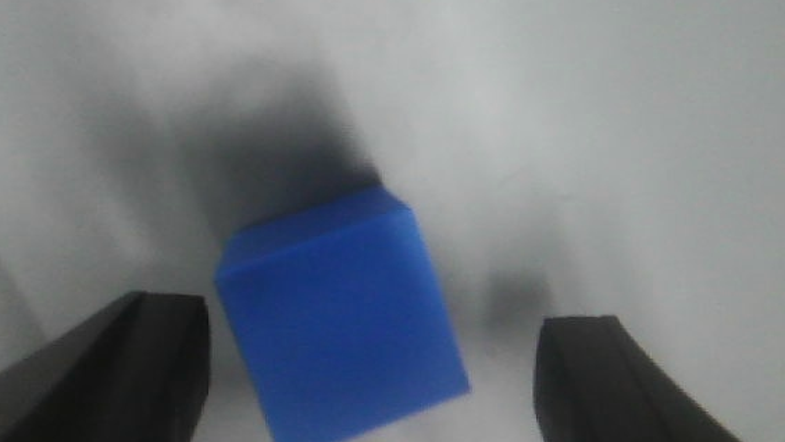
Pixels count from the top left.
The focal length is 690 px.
> Planning a pinch grasp on the small matte blue cube near (328, 287): how wide is it in cm? Format: JSON
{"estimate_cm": 3.6}
> What depth does the camera see the small matte blue cube near (328, 287) at in cm? Format: JSON
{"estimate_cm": 11.9}
